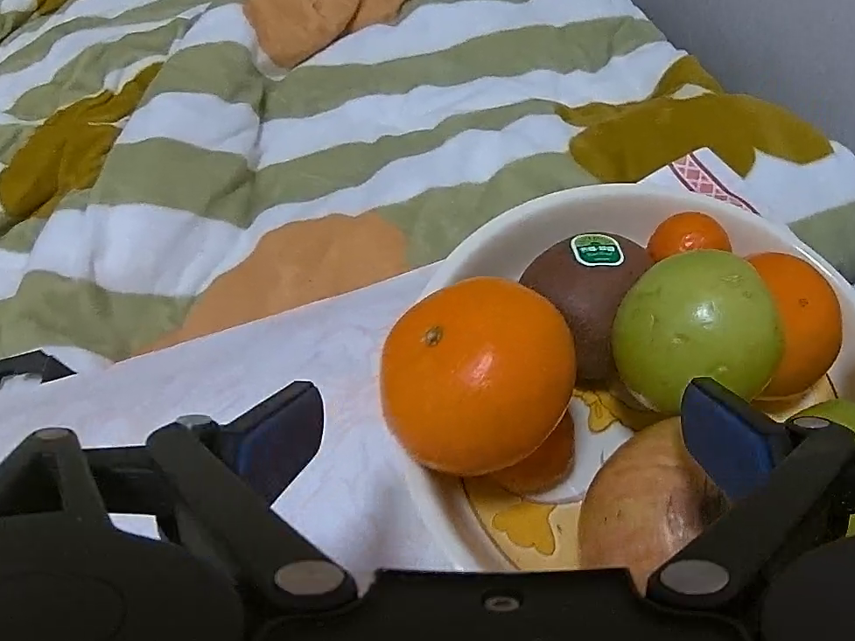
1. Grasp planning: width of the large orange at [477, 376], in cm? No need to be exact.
Maybe 6 cm.
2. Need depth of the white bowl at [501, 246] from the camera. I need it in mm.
Around 255 mm.
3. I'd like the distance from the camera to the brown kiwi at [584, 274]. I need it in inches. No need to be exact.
I'd estimate 9 in.
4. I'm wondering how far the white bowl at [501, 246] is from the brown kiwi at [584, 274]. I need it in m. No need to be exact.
Approximately 0.04 m.
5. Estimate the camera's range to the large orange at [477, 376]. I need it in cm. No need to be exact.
Around 17 cm.
